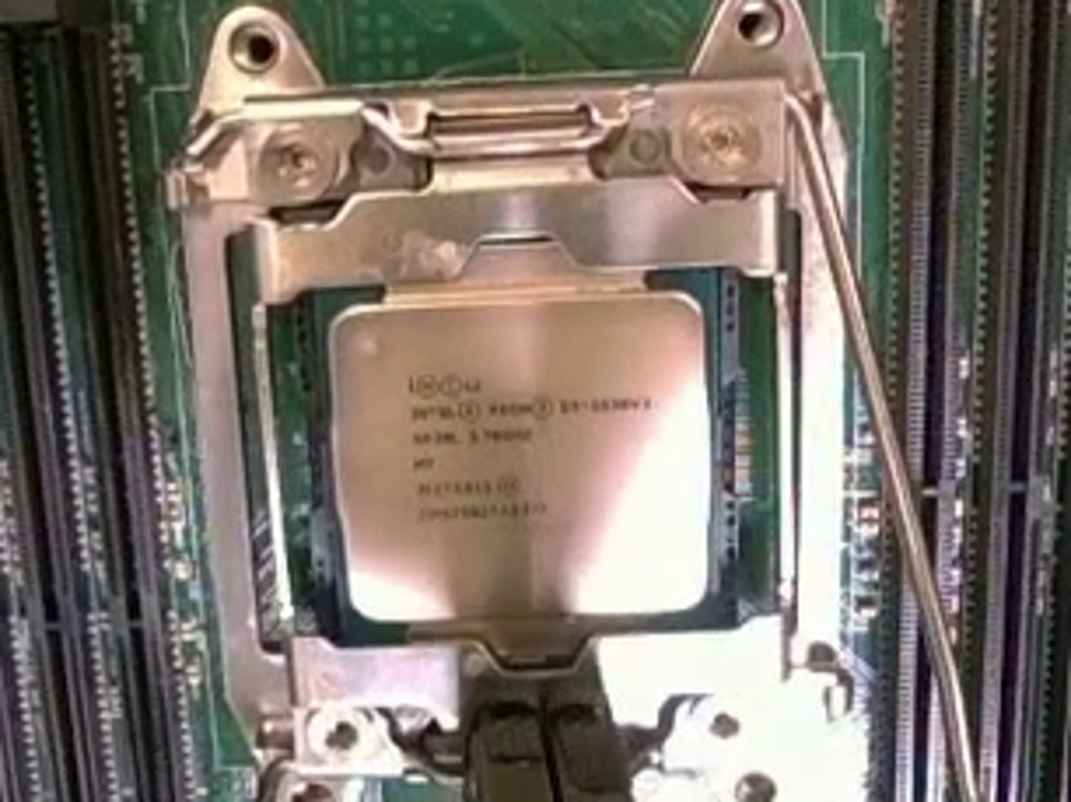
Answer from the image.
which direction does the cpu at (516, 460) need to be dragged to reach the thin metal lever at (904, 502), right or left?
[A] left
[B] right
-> [B] right
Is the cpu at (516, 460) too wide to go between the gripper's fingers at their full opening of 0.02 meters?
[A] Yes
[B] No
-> [A] Yes
